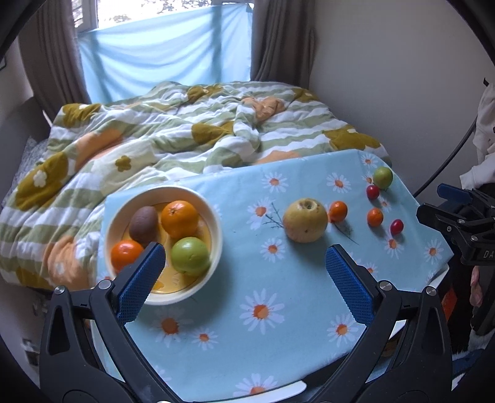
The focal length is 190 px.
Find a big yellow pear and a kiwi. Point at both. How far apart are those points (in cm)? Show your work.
Big yellow pear: pixel (305, 220), depth ~ 26.4 cm
Kiwi: pixel (143, 219), depth ~ 26.4 cm
Offset in the image plane ~ 24.4 cm
Depth offset = 26.4 - 26.4 = 0.0 cm
Distance = sqrt(offset in the image plane**2 + depth offset**2) = sqrt(24.4**2 + 0.0**2) = 24.4 cm
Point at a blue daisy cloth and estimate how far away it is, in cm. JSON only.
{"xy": [263, 310], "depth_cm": 23.0}
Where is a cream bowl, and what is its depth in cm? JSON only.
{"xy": [217, 229], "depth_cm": 27.3}
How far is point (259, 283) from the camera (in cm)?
25.5
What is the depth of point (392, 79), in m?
0.598
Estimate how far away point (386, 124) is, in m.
0.740
